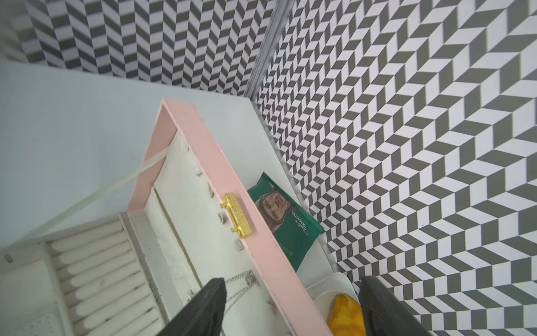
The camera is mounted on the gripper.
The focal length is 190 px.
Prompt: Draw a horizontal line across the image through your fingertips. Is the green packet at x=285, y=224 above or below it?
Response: above

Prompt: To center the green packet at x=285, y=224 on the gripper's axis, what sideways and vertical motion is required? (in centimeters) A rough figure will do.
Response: right by 1 cm, down by 21 cm

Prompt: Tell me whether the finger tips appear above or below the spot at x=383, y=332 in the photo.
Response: above

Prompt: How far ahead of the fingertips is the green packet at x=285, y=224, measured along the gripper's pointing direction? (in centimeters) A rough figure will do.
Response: 29 cm

